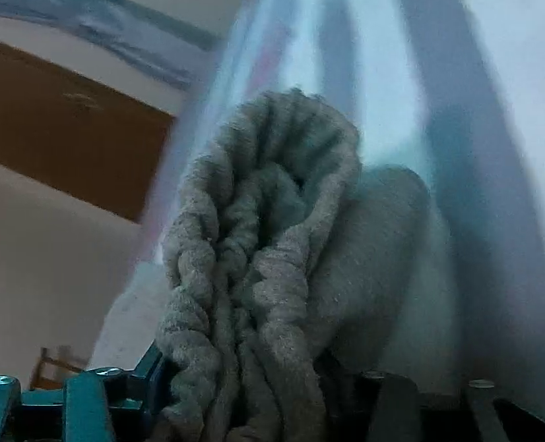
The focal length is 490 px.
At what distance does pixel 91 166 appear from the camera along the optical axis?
2.313 m

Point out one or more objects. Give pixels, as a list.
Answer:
- bunched elastic waistband [255, 238]

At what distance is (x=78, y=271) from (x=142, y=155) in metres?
0.739

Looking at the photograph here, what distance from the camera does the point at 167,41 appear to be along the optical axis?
65.46 inches

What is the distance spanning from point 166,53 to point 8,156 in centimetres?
119.7

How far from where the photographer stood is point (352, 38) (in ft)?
1.368

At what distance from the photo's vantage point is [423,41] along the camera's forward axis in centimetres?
30.1

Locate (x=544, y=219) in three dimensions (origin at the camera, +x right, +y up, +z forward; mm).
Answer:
(103, 1, 166)

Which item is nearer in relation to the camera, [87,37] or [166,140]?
[87,37]

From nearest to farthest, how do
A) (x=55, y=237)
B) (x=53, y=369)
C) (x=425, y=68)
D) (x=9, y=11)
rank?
(x=425, y=68) < (x=9, y=11) < (x=53, y=369) < (x=55, y=237)

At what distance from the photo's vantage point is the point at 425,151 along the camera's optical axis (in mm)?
257

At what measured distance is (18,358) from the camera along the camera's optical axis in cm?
210.6

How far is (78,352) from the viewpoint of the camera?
2.272m

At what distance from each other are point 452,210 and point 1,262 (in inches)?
98.92

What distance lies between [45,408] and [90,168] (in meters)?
2.422

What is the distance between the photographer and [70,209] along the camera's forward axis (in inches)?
99.61

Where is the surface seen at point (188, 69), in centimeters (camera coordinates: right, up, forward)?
(-30.0, 55.1, 170.2)

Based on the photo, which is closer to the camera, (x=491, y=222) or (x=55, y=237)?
(x=491, y=222)
